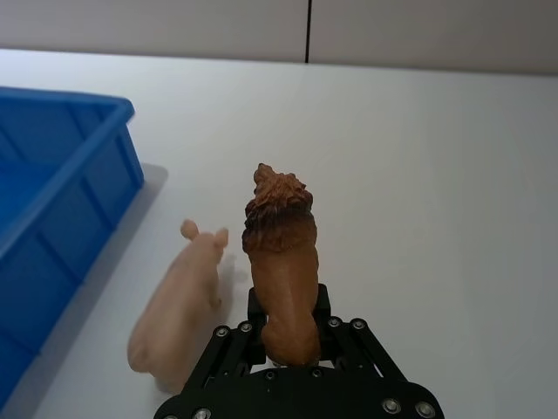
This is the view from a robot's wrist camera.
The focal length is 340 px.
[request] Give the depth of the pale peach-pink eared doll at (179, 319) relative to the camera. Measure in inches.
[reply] 6.5 inches.
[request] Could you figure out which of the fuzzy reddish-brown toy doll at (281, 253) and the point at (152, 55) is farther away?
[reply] The point at (152, 55).
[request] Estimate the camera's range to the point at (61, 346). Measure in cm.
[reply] 20.4 centimetres.
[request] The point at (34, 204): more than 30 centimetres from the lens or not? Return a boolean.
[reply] False
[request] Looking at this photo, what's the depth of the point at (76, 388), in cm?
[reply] 19.0 centimetres.
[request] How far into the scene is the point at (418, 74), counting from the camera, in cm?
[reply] 42.5 centimetres.
